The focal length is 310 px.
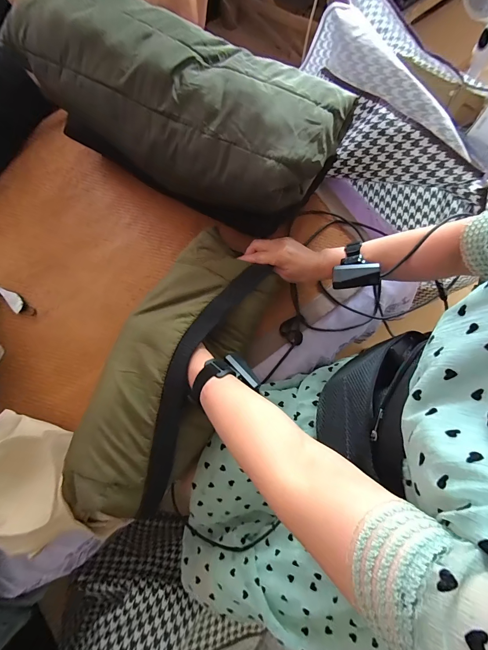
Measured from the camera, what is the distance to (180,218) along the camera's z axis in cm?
62.3

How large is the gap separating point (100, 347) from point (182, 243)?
248 mm

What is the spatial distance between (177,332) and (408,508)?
33.9 cm

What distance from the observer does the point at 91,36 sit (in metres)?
0.414

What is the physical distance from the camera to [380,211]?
0.705 metres

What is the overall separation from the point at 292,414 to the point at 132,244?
444 mm

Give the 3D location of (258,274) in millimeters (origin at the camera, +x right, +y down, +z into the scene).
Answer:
(26, -88, 513)

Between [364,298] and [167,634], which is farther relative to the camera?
[167,634]

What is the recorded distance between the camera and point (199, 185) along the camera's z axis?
1.514 feet

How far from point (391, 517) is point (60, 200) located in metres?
0.757

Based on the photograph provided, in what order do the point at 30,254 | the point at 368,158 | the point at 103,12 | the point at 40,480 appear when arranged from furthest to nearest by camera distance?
the point at 30,254 > the point at 368,158 > the point at 40,480 > the point at 103,12

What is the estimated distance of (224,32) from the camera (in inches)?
50.74

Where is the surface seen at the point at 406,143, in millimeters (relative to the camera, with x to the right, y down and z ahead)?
(292, -328, 528)

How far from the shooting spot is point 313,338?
0.575m

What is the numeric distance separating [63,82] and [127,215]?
0.229 metres

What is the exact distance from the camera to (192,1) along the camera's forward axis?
2.231ft

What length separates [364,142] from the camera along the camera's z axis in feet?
1.830

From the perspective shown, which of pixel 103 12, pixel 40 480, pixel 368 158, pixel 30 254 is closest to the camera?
pixel 103 12

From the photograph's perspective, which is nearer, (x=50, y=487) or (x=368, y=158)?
(x=50, y=487)

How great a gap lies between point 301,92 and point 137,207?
376 millimetres

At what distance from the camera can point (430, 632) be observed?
15.7cm

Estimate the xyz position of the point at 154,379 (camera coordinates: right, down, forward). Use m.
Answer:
(-0.126, 0.075, 0.450)

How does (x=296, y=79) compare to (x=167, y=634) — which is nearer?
(x=296, y=79)
